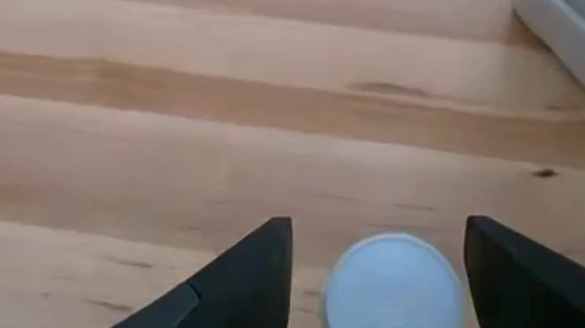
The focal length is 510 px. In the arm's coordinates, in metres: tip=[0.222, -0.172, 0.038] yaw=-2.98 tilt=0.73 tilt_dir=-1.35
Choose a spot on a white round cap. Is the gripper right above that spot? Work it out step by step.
White round cap: pixel (394, 303)
Where the gripper would land: (388, 235)
Offset right in the picture ≈ 0.001 m
Offset up in the picture ≈ -0.015 m
Picture right, in the arm's axes = (cos(yaw), sin(yaw)) = (cos(-2.98), sin(-2.98)) = (-0.987, -0.161)
Picture up, in the arm's axes = (-sin(yaw), cos(yaw)) = (0.161, -0.987)
Move = offset right * picture right + offset up * picture up = 0.001 * (-0.987, -0.161) + (-0.015) * (0.161, -0.987) = (-0.003, 0.015) m
Target = tip + move = (0.222, -0.172) + (-0.003, 0.015) = (0.219, -0.157) m
Distance to move = sqrt((-0.003)^2 + 0.015^2) = 0.015 m
Lined up (within 0.02 m)? 0.015 < 0.02, so yes
